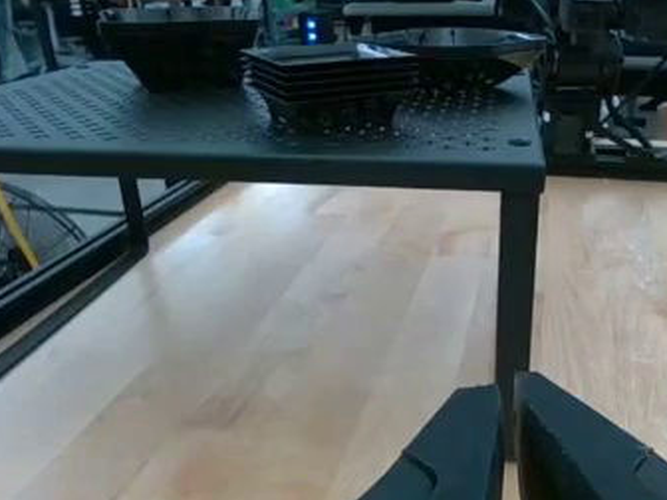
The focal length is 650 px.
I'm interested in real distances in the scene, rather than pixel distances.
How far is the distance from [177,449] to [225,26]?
0.779 ft

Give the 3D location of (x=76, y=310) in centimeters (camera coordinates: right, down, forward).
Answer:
(-18.5, 4.5, 50.6)

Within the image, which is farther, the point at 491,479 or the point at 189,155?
the point at 189,155

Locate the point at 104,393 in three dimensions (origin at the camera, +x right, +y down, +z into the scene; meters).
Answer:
(-0.135, 0.087, 0.408)

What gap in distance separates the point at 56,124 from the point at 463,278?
30.2cm

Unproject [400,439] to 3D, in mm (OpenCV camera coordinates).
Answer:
(36, 102, 341)

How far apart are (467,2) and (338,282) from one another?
893mm

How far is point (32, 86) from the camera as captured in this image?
413 mm

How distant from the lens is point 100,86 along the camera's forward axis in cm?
40.5

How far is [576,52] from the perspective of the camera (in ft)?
2.075

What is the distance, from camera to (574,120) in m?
0.688

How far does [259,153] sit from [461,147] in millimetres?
81

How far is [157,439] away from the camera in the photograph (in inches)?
14.28

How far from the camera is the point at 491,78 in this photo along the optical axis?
14.95 inches

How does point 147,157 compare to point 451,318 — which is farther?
point 451,318

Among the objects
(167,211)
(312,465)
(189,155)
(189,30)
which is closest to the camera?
(189,155)

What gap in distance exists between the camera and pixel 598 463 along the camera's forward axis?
0.067 metres

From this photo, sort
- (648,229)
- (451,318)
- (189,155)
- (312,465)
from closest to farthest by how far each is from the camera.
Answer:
(189,155) → (312,465) → (451,318) → (648,229)

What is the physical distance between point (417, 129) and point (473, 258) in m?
0.262

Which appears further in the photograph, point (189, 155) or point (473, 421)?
point (189, 155)

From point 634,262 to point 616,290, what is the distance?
2.20 inches

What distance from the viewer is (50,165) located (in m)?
0.282

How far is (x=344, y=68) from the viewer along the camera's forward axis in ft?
0.950
